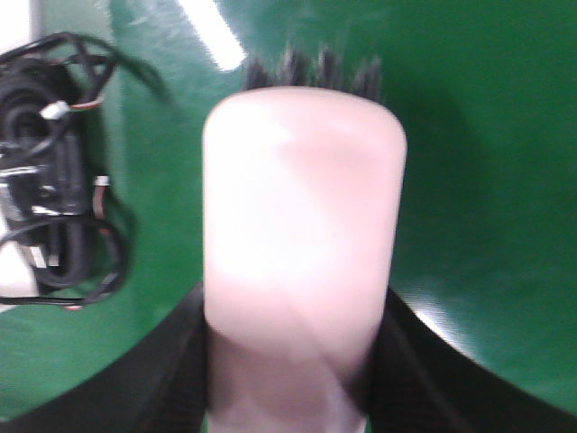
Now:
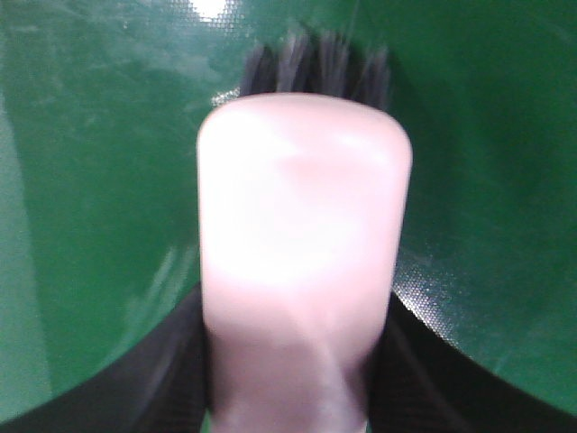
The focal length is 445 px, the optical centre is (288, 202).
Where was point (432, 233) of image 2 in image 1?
[443, 107]
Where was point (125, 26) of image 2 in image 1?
out of view
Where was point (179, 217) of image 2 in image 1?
hidden
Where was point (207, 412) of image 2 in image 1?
moved
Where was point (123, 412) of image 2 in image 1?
on the gripper
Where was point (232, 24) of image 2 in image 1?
out of view
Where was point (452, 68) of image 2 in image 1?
out of view
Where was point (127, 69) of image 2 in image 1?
out of view
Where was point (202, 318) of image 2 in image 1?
on the gripper
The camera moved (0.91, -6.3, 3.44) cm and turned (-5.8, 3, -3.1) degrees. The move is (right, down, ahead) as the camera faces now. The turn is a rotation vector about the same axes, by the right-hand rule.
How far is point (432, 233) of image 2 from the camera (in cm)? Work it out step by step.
Match in image 1: (443, 107)
Lens distortion: small
With the camera's turn undone = (443, 107) rotated by (5.8, -3, 3.1) degrees = (427, 69)
Shift in y = 69 − 233 = -164 px
Pixels from centre = 69 − 202 = -133 px
Depth = (focal length × move down − pixels from centre × move ahead) / shift = (445 × (-6.3) − (-133) × 3.44) / (-164) = (-2803.5 − (-457.52)) / (-164) = -2345.98 / (-164) = 14.3 cm
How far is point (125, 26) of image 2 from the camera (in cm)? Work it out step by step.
Match in image 1: out of view, so can't triangulate
Depth ≈ 12.4 cm
